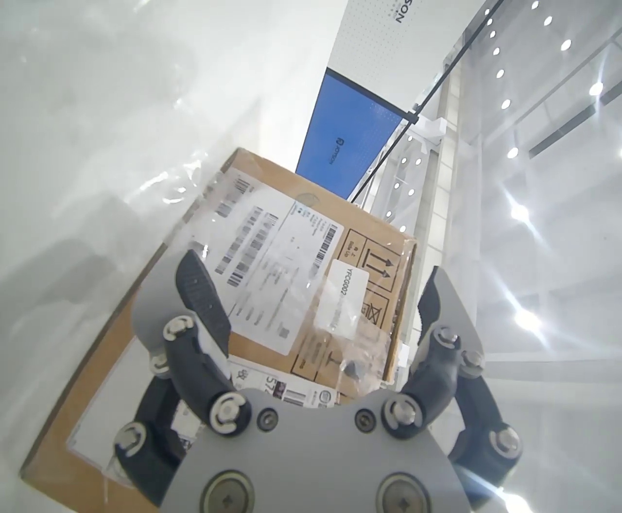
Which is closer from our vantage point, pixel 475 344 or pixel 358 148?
pixel 475 344

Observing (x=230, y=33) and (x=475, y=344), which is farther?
(x=230, y=33)

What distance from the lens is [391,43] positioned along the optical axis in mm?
1672

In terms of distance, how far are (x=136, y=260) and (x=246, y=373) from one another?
0.285 feet

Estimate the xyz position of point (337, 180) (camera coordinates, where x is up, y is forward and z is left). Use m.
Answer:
(0.971, 2.967, -0.262)

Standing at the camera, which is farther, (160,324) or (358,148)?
(358,148)

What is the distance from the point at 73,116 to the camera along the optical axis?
62mm

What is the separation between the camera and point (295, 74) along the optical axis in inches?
8.44

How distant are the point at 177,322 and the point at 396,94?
2.46 metres

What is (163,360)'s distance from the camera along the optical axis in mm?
76

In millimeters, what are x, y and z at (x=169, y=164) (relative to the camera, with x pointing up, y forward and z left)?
(46, 115, 75)

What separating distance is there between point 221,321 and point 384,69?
2.40m

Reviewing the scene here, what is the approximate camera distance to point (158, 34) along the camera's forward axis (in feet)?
0.24

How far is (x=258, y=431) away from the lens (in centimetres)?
5.4

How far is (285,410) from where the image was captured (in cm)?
5.8

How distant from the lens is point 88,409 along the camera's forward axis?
0.10m

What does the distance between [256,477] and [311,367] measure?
90 mm

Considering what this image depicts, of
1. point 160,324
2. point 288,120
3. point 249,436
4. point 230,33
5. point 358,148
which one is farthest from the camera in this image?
point 358,148

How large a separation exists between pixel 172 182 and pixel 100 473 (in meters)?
0.14

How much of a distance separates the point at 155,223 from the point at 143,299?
0.06 meters

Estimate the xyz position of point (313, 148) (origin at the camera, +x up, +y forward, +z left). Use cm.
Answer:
(126.4, 270.0, 5.2)

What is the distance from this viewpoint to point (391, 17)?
60.56 inches

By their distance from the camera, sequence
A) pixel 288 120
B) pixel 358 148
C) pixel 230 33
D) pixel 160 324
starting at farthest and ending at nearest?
pixel 358 148 → pixel 288 120 → pixel 230 33 → pixel 160 324
